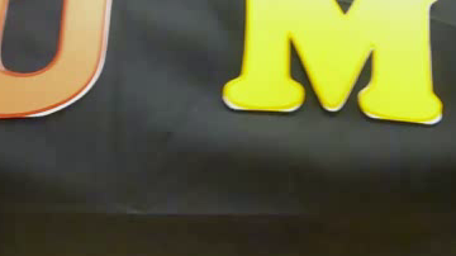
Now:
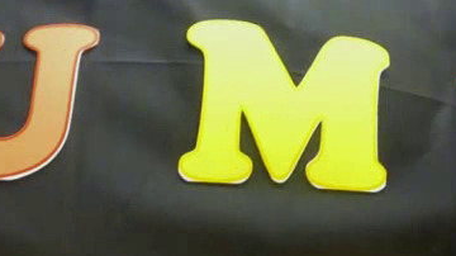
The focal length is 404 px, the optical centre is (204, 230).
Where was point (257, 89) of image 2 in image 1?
[304, 15]
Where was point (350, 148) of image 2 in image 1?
[404, 77]
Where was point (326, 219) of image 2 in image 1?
[382, 151]
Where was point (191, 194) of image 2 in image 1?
[239, 123]
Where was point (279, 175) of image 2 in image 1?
[331, 103]
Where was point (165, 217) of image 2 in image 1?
[211, 148]
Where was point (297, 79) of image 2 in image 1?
[344, 7]
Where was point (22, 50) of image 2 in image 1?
out of view
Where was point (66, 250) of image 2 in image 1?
[104, 189]
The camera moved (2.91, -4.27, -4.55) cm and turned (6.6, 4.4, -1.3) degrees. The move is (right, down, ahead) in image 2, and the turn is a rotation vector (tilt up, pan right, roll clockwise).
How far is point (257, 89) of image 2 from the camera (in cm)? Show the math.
In image 1: (304, 15)
Lens distortion: too large to triangulate
Depth by eye ≈ 62.0 cm
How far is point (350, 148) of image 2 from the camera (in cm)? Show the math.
In image 1: (404, 77)
Lens distortion: too large to triangulate
Depth by eye ≈ 64.2 cm
